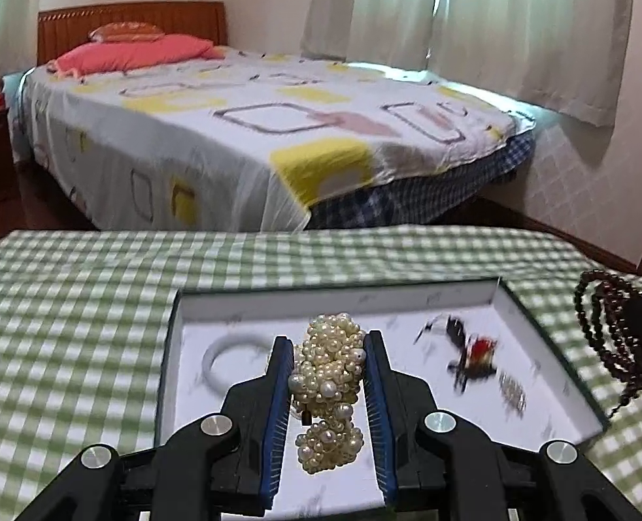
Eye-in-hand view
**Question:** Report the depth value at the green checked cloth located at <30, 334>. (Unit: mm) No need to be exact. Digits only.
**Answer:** 312

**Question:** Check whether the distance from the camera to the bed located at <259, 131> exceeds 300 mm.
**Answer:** Yep.

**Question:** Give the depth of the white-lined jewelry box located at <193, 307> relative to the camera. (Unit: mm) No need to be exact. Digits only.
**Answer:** 352

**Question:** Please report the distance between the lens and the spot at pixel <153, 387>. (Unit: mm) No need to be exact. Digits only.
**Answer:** 292

